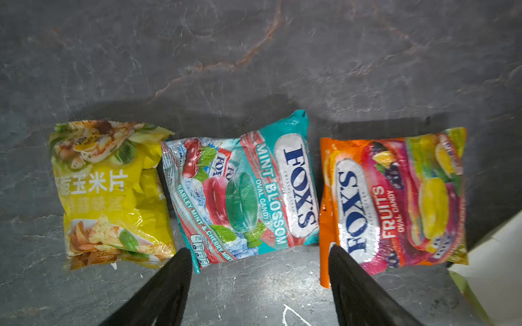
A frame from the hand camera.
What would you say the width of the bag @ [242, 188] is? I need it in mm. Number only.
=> 136
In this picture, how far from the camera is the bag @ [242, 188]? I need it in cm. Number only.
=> 17.3
